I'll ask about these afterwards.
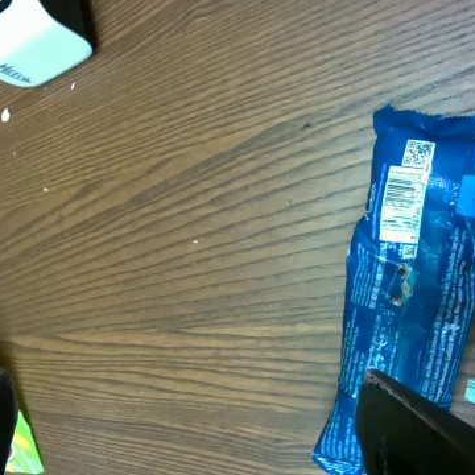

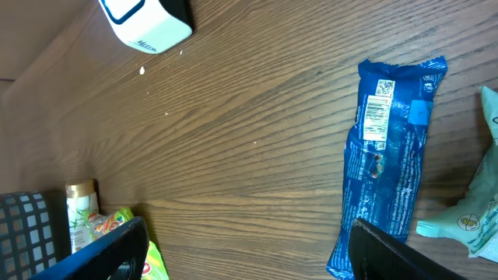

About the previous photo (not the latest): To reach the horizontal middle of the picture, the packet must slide left.
